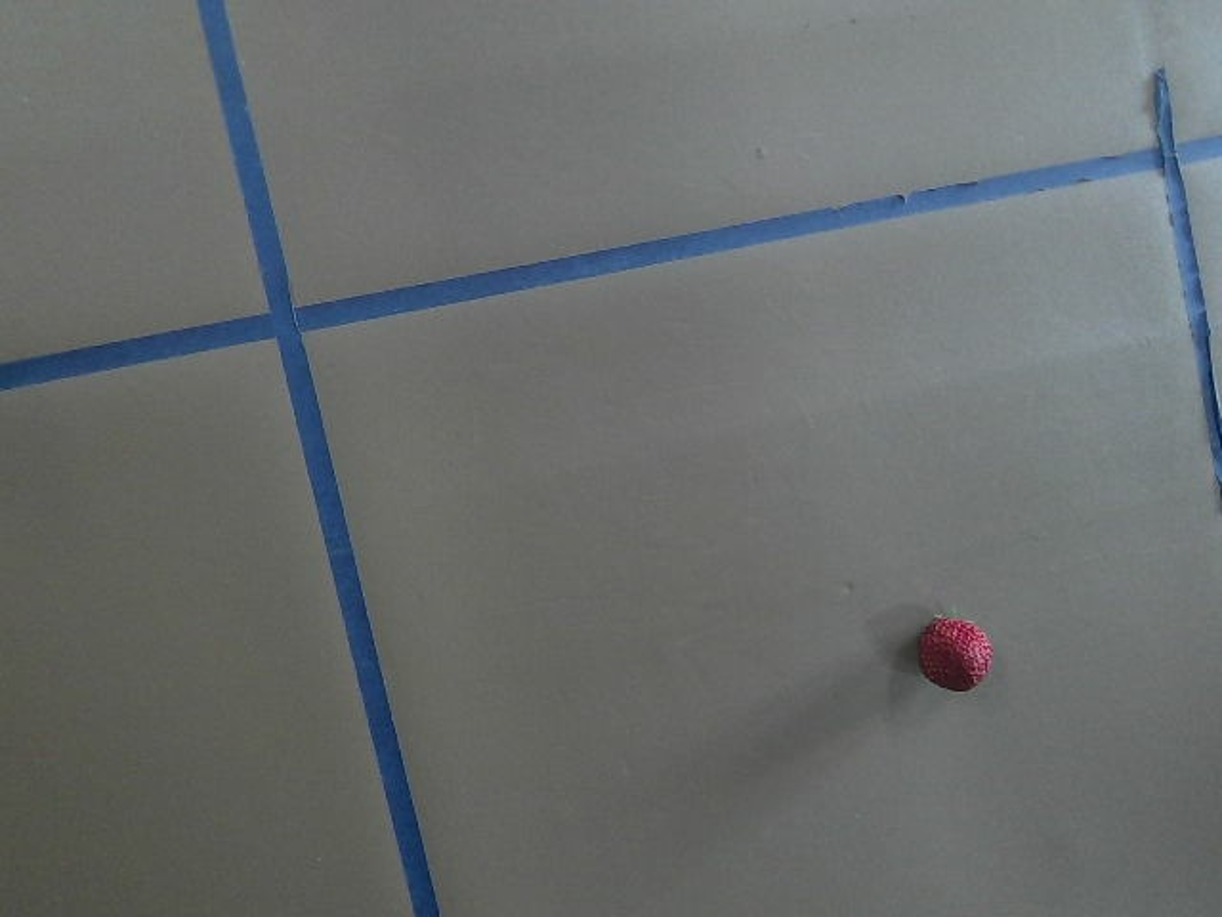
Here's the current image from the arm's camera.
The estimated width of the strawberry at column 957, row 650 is 2.8 centimetres.
